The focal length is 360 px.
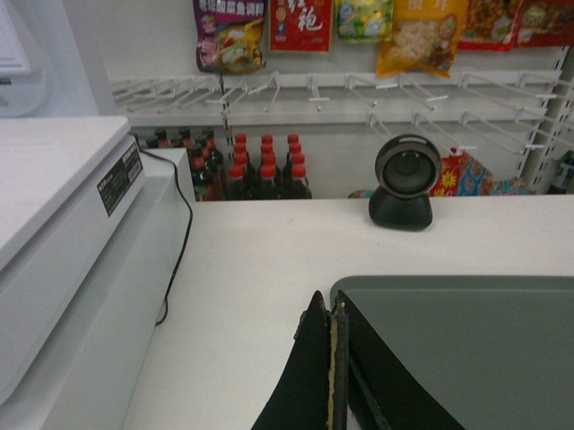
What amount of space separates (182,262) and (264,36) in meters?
0.615

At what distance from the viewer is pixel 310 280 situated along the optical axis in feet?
1.480

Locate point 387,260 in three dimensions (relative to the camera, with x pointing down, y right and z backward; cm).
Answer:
(4.9, 12.2, -48.1)

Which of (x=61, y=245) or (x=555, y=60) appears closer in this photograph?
(x=61, y=245)

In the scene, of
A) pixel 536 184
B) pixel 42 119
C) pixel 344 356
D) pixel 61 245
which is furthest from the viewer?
pixel 536 184

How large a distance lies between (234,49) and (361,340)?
0.862 metres

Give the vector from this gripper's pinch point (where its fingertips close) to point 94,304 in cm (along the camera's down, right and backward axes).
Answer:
(3.9, -16.0, -17.2)

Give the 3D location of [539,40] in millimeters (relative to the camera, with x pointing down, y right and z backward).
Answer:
(-433, 577, -852)

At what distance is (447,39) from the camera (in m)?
0.827

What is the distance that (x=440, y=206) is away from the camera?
0.589 m

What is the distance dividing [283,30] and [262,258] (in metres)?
0.592

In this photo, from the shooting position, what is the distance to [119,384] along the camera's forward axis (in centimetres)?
29.3

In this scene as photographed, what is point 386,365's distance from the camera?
0.072m

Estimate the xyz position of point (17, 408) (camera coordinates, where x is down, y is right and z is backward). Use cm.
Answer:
(10.6, -15.8, -20.6)

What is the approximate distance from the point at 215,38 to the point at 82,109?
470 millimetres

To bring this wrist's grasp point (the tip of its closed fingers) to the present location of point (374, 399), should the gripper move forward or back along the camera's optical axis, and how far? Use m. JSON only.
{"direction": "back", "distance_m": 0.034}

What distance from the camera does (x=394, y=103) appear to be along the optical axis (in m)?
0.944

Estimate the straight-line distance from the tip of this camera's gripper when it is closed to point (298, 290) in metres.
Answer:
0.342

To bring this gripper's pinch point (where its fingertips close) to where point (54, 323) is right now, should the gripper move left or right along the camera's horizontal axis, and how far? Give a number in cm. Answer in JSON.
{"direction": "left", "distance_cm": 16.3}

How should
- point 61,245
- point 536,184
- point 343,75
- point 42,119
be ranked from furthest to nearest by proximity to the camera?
point 536,184, point 343,75, point 42,119, point 61,245

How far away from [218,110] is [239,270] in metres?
0.600

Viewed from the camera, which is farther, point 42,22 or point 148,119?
point 148,119

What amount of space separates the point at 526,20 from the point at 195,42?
0.771 m

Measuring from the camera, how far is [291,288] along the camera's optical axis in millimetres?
439

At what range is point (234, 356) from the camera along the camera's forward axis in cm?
36.1

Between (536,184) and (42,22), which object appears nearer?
(42,22)

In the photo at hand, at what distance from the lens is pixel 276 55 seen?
86.9 centimetres
